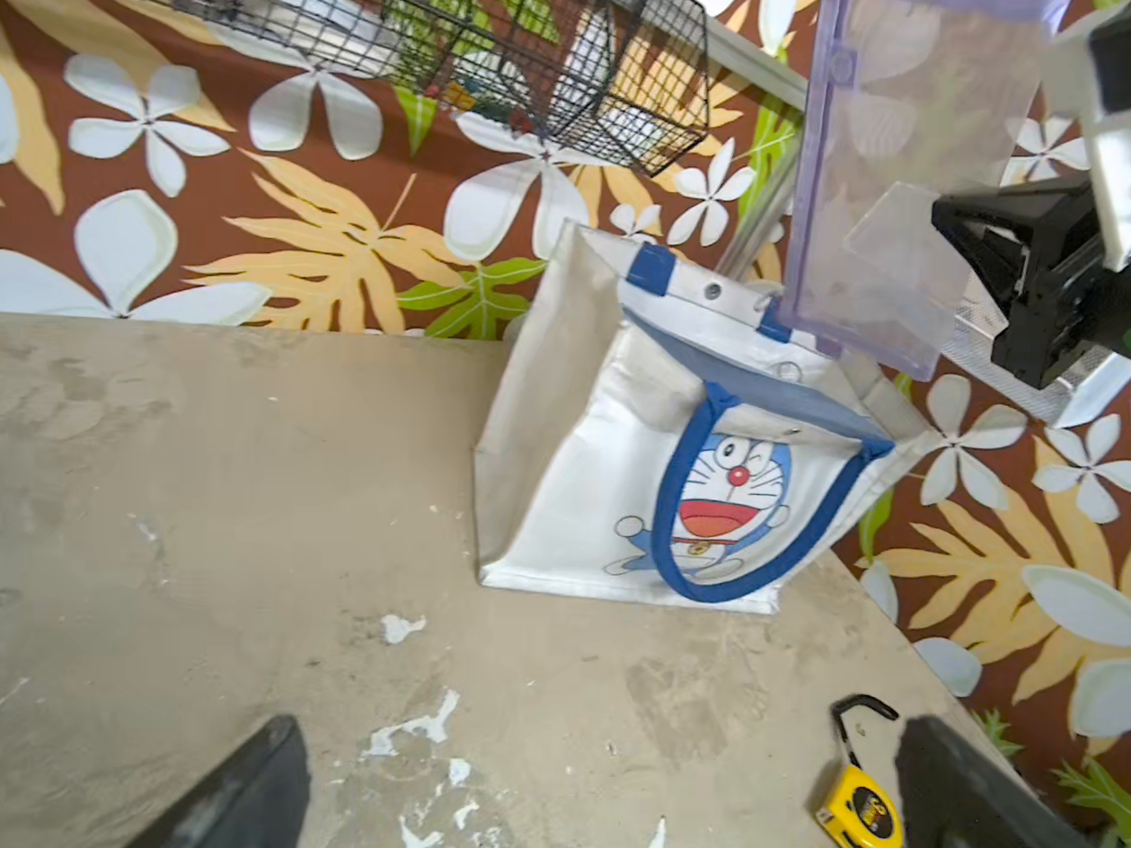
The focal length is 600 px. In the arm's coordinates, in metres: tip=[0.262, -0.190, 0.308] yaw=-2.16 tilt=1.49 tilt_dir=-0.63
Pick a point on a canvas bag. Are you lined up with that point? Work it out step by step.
Canvas bag: pixel (587, 457)
Spot straight below the gripper: below the picture
Gap right in the picture ≈ 0.060 m
Gap up in the picture ≈ 0.292 m
Picture right, in the arm's axes = (cos(yaw), sin(yaw)) = (cos(-2.16), sin(-2.16)) = (-0.556, -0.831)
Picture up, in the arm's axes = (-sin(yaw), cos(yaw)) = (0.831, -0.556)
Move = gap right · picture right + gap up · picture up = 0.060 · (-0.556, -0.831) + 0.292 · (0.831, -0.556) = (0.209, -0.212) m
Target = tip + move = (0.262, -0.190) + (0.209, -0.212) = (0.471, -0.402) m
Length of the move = √(0.209² + (-0.212)²) = 0.298 m
Lined up (within 0.02 m)? 0.298 ≥ 0.02, so no
